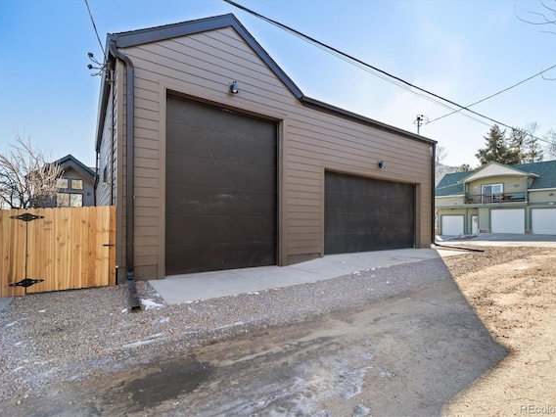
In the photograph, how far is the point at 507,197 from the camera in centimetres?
2350

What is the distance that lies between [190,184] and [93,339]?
3424 millimetres

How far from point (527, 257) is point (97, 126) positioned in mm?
14307

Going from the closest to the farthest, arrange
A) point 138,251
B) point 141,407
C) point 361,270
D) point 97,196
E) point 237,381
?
point 141,407 → point 237,381 → point 138,251 → point 361,270 → point 97,196

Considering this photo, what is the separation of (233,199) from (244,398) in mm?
4665

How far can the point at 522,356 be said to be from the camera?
2664 mm

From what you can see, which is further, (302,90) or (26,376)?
(302,90)

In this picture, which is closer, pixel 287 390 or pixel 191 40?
pixel 287 390

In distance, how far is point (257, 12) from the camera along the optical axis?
521cm

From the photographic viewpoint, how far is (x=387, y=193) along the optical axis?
33.1ft

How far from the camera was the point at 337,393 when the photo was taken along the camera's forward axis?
2047 mm

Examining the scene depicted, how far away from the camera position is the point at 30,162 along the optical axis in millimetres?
8736

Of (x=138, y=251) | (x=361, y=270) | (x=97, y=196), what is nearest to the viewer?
(x=138, y=251)

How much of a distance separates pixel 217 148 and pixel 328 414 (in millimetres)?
5268

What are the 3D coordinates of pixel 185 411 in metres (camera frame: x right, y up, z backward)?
(-0.60, -1.32, -1.81)

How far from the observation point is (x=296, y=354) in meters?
2.62

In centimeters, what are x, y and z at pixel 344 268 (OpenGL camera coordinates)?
(154, -141, -667)

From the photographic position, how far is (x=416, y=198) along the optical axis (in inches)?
433

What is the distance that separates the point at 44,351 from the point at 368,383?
2857 millimetres

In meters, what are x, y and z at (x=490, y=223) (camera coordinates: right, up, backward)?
(17.66, -1.25, -23.99)

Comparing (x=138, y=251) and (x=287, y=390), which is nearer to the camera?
(x=287, y=390)

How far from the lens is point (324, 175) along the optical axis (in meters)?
8.03

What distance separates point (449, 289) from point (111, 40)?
7.38 meters
